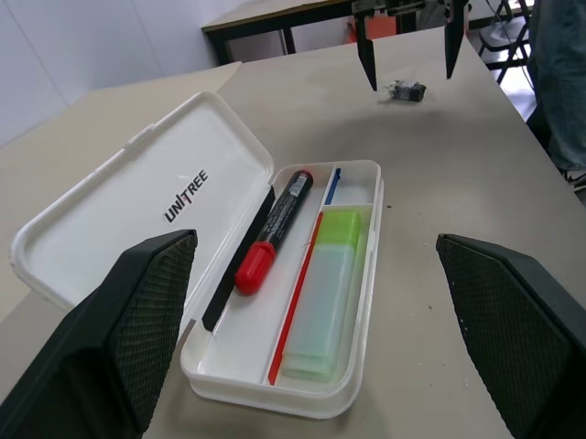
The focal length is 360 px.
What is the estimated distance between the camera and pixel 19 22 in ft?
2.362

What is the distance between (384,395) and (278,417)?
0.159 feet

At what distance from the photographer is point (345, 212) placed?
24.9 cm

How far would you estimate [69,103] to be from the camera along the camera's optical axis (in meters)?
0.822

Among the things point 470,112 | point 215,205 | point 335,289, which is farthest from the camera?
point 470,112

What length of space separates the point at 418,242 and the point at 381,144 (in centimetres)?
14.6

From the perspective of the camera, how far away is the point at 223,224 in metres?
0.250

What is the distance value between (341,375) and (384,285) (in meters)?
0.066

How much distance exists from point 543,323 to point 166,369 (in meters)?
0.075

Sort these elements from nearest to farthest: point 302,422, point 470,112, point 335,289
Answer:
1. point 302,422
2. point 335,289
3. point 470,112

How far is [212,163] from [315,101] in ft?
0.879

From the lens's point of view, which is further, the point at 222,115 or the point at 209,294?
the point at 222,115

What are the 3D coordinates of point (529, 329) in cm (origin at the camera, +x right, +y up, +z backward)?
(4.3, -2.0, -6.5)

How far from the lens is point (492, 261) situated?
0.252ft

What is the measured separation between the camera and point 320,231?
0.790 feet

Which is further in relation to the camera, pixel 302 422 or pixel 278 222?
pixel 278 222

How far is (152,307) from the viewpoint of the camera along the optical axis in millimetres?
73

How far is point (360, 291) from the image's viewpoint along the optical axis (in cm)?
20.4

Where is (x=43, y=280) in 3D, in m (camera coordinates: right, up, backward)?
(-0.104, -0.025, -0.149)

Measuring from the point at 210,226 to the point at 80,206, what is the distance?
3.19 inches

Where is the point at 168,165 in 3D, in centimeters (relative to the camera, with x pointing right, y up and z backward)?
(-7.9, 3.5, -23.0)

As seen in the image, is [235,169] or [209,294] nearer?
[209,294]

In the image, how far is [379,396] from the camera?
0.528ft
